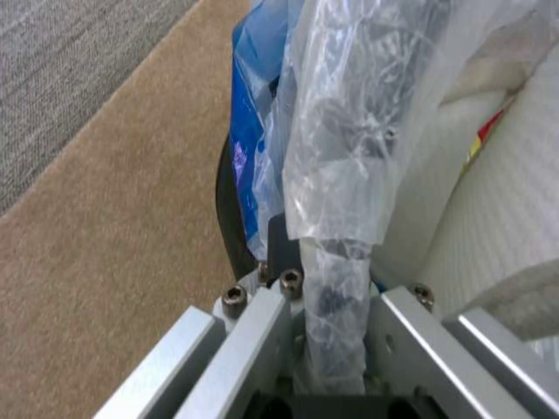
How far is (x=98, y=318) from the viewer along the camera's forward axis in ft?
1.028

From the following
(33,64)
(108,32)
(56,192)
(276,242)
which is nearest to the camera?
(276,242)

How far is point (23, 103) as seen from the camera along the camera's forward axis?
1.270 ft

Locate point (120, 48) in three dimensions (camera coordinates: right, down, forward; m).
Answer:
(-0.256, -0.201, 0.458)

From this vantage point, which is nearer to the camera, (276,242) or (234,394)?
(234,394)

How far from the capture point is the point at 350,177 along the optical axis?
92 millimetres

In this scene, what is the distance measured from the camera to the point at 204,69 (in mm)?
475

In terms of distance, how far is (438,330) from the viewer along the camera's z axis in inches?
2.98

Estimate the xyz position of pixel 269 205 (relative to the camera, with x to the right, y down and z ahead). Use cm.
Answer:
(-0.5, -0.3, 14.8)

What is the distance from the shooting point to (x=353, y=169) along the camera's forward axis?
0.302 feet

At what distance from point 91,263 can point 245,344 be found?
1.093 feet

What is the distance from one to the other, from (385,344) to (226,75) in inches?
18.05

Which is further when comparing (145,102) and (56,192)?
(145,102)

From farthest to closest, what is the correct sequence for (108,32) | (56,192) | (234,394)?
(108,32)
(56,192)
(234,394)

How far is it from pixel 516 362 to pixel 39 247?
0.421 m

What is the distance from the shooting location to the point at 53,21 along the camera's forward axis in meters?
0.449

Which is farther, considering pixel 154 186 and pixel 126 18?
pixel 126 18

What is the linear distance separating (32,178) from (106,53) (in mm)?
188

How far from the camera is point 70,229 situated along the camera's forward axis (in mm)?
340

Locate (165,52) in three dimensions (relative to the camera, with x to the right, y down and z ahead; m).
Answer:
(-0.188, -0.201, 0.472)

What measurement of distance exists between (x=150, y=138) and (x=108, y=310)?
0.186 meters

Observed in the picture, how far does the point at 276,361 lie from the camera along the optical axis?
0.283 ft

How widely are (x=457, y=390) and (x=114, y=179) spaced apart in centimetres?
40.8
